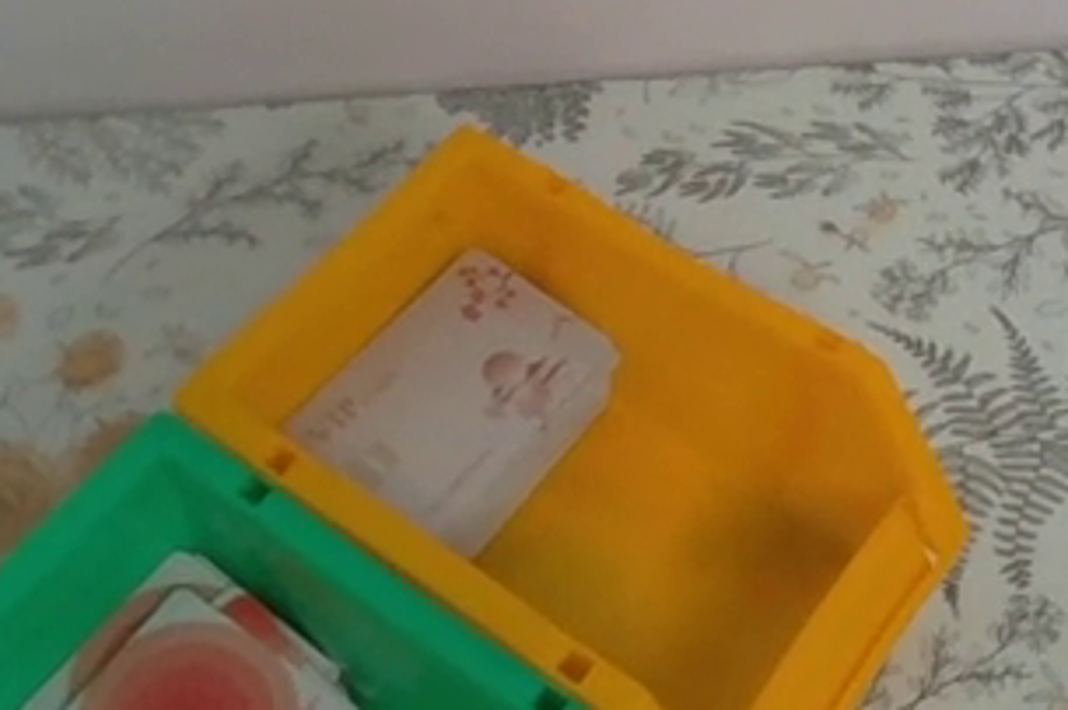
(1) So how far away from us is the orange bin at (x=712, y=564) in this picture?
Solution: 44.6 cm
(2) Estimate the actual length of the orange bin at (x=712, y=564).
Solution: 18.1 cm
